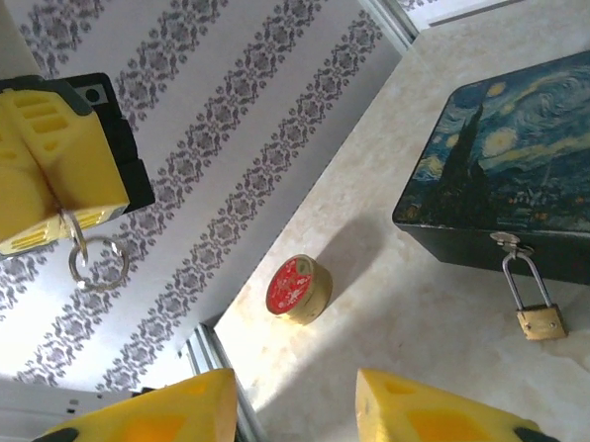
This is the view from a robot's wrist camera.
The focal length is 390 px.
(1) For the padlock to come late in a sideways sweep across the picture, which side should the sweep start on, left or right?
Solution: Left
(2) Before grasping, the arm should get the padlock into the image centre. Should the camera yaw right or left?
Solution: Right
